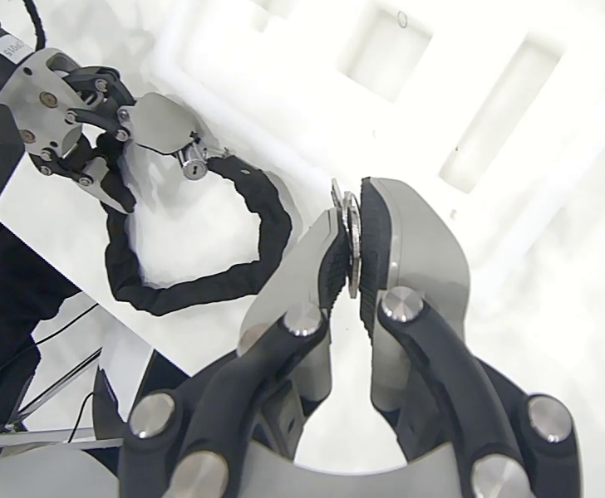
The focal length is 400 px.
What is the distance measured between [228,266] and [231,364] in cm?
29.7

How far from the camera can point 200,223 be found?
0.378 meters

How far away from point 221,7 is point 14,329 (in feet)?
2.280

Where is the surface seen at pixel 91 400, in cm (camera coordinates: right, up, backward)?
(-43.2, -31.1, -90.8)

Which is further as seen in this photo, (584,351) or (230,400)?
(584,351)

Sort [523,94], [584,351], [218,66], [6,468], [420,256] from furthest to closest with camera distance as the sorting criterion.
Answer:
[6,468] > [218,66] > [584,351] > [523,94] > [420,256]

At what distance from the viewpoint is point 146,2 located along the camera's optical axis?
35.7 cm

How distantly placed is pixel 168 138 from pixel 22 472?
0.392 m

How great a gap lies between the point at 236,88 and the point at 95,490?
456 millimetres

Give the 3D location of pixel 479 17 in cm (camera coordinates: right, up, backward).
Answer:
(10.1, 13.6, -20.8)

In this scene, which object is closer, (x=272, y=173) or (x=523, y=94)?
(x=523, y=94)

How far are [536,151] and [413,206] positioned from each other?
0.507ft

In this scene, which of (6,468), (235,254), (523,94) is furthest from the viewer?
(6,468)

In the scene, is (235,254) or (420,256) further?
(235,254)

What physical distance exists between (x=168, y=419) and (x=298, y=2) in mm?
271

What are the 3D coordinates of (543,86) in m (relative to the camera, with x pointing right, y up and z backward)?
(0.135, 0.092, -0.200)

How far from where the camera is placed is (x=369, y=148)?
0.256 meters

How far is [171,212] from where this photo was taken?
1.282 feet

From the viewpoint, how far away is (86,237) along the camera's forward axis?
451 millimetres

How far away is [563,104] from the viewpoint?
0.643 ft

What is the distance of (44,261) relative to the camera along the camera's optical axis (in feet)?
2.296

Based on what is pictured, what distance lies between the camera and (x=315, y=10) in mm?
256

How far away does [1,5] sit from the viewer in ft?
1.479
